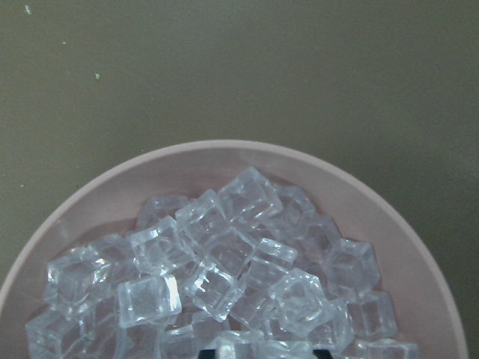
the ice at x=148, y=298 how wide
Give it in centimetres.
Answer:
~3.0 centimetres.
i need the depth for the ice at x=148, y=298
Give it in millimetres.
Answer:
~178 millimetres.
